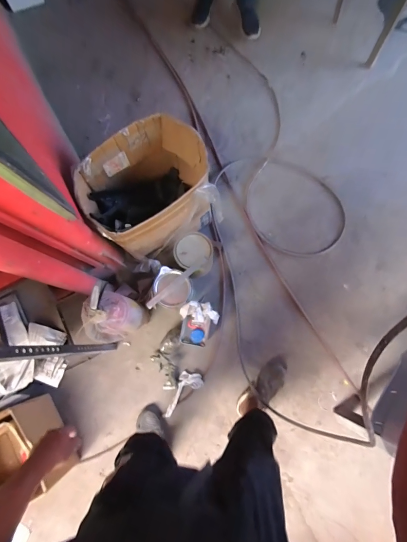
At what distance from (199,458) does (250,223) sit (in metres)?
1.072

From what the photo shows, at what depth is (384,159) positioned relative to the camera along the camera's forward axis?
1.470 m

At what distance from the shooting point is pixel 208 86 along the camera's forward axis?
1570 mm

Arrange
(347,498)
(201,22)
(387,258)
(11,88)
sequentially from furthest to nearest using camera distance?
(201,22) → (387,258) → (347,498) → (11,88)

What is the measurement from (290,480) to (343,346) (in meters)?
0.593

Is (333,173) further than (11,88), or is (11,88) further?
(333,173)

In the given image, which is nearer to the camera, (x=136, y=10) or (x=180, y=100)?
(x=180, y=100)

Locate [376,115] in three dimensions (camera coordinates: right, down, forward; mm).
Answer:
(932, -837, 1507)

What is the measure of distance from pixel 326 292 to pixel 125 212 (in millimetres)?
953

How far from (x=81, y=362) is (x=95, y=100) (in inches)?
54.58

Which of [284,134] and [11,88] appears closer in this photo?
[11,88]

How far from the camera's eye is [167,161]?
4.275 feet

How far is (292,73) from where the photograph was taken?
1.585m

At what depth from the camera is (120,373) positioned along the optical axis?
1252 mm

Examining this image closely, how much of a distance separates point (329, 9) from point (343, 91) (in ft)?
1.438

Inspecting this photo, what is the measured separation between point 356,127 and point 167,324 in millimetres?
1447

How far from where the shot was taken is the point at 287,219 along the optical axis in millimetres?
1369

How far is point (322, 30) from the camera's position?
154.3cm

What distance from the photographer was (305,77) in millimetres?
1576

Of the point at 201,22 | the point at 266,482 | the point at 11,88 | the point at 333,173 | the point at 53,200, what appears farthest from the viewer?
the point at 201,22

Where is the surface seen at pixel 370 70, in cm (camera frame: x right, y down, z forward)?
(91.9, -110.6, 154.2)

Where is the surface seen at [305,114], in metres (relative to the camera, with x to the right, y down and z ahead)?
(0.565, -0.871, 1.557)

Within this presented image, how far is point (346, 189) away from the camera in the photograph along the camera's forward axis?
1490 mm
